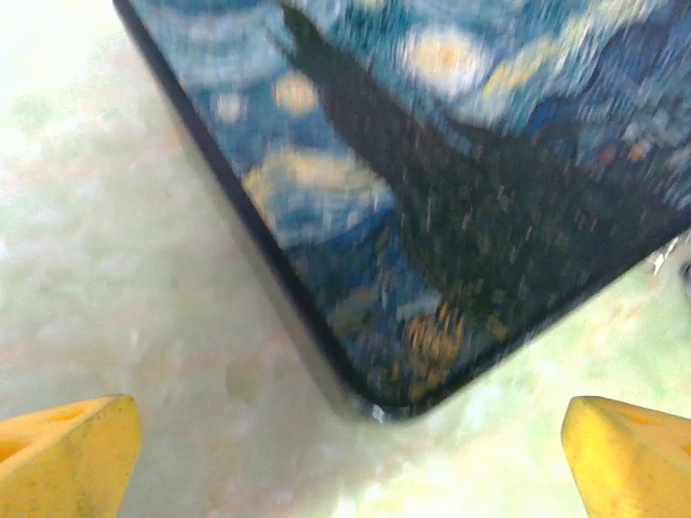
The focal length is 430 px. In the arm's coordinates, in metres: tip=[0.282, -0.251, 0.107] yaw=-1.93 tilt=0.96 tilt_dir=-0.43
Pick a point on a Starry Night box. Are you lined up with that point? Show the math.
Starry Night box: at (445, 169)
Where the gripper would land, going straight down: (348, 394)
Offset right in the picture ≈ 0.028 m
Offset up in the picture ≈ 0.066 m
Picture right, in the arm's axes = (cos(yaw), sin(yaw)) = (cos(-1.93), sin(-1.93)) = (-0.352, -0.936)
Picture up, in the arm's axes = (-sin(yaw), cos(yaw)) = (0.936, -0.352)
Move = offset right · picture right + offset up · picture up = 0.028 · (-0.352, -0.936) + 0.066 · (0.936, -0.352) = (0.052, -0.049) m
Goal = tip + move = (0.282, -0.251) + (0.052, -0.049) = (0.334, -0.300) m
Distance to move = √(0.052² + (-0.049)²) = 0.071 m
Lined up (within 0.02 m)? 0.071 ≥ 0.02, so no
